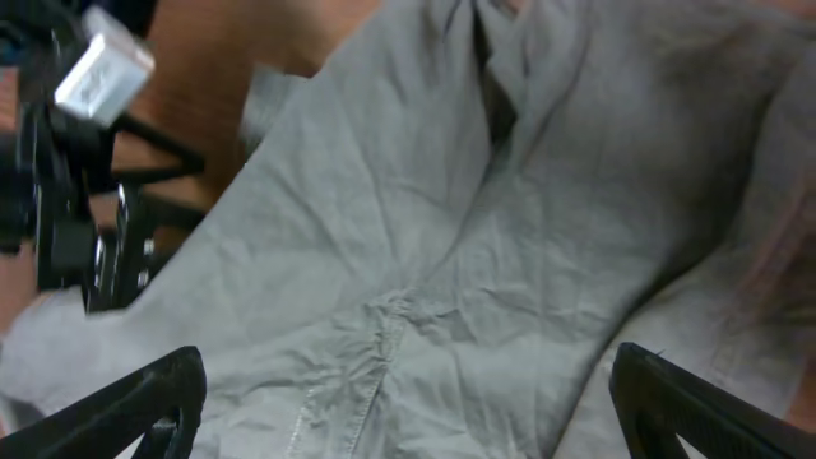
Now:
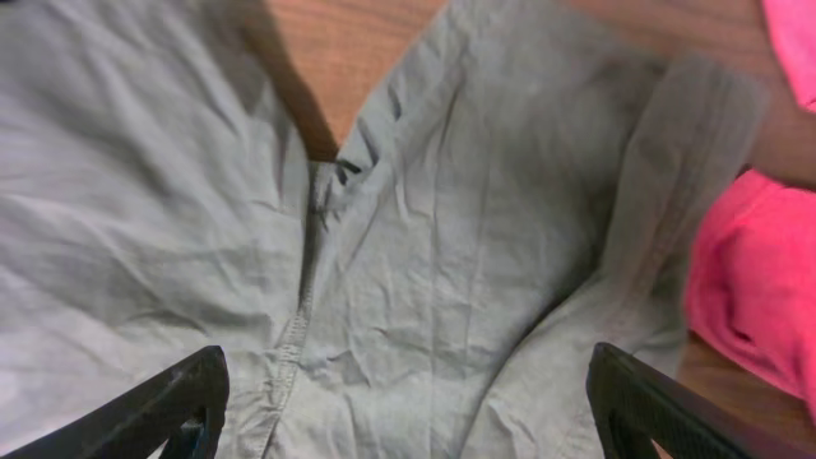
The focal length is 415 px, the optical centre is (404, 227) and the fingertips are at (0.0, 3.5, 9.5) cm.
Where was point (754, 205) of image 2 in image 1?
out of view
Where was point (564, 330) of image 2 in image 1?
[691, 298]
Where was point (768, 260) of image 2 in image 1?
out of view
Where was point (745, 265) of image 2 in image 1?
out of view
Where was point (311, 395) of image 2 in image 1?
[418, 349]
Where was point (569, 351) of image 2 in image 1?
[697, 319]
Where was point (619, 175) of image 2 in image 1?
[755, 142]
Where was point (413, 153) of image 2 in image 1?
[541, 117]
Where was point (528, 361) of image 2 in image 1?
[650, 327]
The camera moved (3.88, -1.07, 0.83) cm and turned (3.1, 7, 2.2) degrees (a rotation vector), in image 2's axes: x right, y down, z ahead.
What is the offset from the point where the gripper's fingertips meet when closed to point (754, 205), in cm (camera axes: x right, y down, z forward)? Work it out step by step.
Match in image 1: out of view, so can't triangulate
Depth by eye ≈ 24.8 cm
Right of the camera ≈ 21.2 cm
Down from the camera ≈ -1.3 cm
Offset = (right, down, depth) − fingertips = (21.2, -1.3, 24.8) − (0.0, 3.5, 9.5) = (21.2, -4.8, 15.3) cm
Between the fingers? no
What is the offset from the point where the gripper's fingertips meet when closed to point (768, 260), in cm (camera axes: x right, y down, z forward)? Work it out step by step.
Match in image 1: out of view, so can't triangulate
Depth by eye ≈ 23.6 cm
Right of the camera ≈ 21.0 cm
Down from the camera ≈ 1.9 cm
Offset = (right, down, depth) − fingertips = (21.0, 1.9, 23.6) − (0.0, 3.5, 9.5) = (21.0, -1.6, 14.1) cm
Between the fingers? no
